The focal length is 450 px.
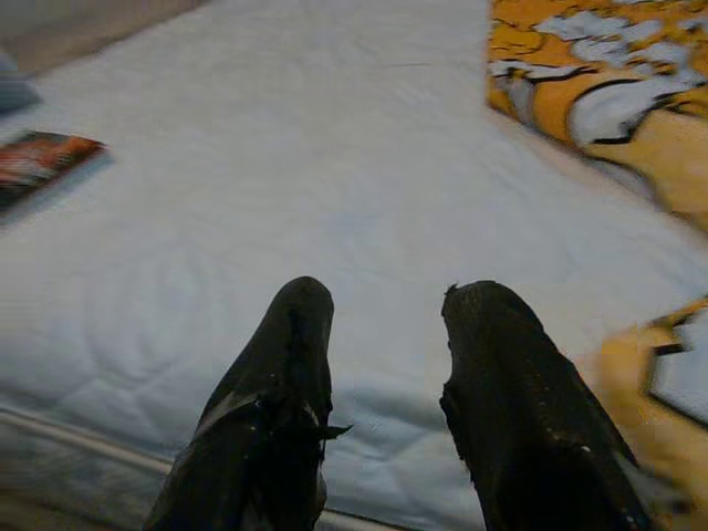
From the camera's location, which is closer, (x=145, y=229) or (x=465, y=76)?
(x=145, y=229)

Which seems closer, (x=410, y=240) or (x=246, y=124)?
(x=410, y=240)

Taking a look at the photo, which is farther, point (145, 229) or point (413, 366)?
point (145, 229)

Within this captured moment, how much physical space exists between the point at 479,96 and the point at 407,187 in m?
0.23

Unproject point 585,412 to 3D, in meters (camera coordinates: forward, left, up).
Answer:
(0.062, -0.032, -0.021)

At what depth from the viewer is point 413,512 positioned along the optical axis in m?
0.27

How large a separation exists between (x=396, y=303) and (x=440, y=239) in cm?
8.1

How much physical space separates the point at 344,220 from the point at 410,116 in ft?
0.72

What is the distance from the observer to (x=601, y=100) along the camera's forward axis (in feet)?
1.38

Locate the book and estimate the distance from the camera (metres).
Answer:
(40,160), 0.497 metres

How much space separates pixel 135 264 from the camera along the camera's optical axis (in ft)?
1.21

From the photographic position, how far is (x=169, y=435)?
30.1 cm

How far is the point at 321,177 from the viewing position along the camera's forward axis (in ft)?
1.49

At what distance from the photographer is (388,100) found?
1.934 feet

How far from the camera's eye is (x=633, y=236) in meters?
0.35

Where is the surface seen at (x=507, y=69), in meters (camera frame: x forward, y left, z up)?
(0.595, -0.205, 0.258)

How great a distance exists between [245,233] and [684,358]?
318 mm

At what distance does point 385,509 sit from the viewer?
27.5 cm
